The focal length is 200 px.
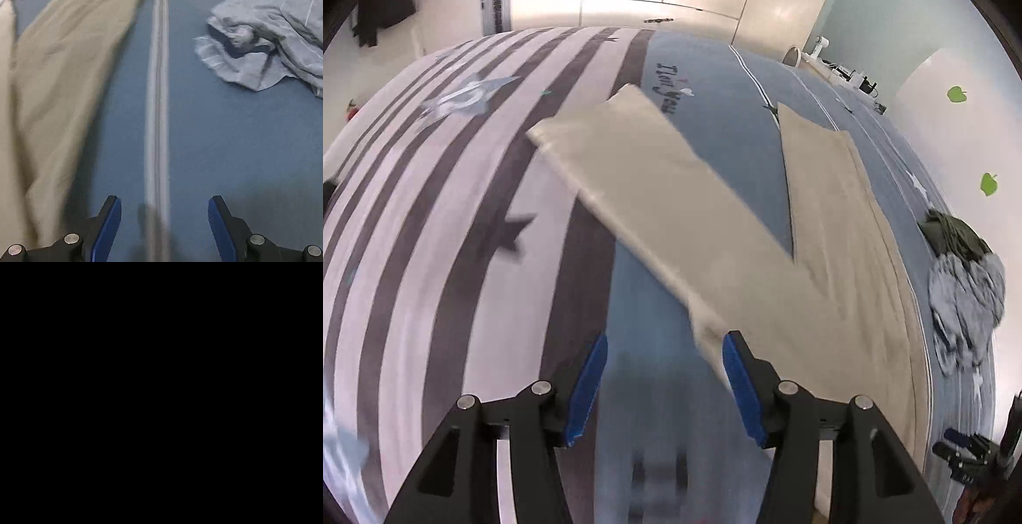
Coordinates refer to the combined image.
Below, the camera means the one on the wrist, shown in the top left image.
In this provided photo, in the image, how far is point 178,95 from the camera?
17.5cm

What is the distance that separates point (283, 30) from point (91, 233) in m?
0.235

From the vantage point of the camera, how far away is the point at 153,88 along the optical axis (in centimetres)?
18.1

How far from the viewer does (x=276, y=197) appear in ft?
0.432

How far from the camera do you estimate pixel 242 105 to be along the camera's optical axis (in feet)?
0.540

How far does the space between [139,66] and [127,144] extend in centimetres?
8.2

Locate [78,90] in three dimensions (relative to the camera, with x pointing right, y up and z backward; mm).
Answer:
(-82, 41, -186)

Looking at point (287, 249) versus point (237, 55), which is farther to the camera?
point (237, 55)

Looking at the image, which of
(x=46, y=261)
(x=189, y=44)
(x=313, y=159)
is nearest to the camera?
(x=46, y=261)

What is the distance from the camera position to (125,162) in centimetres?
15.7

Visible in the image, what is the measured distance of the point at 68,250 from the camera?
0.067 meters

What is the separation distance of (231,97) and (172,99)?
0.052 metres

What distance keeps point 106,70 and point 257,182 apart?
172 mm

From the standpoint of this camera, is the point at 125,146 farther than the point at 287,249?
Yes

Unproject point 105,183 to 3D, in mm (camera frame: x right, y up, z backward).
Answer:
(-45, -41, -152)

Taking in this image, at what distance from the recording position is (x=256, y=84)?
0.543 feet

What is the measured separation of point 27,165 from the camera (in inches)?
6.35
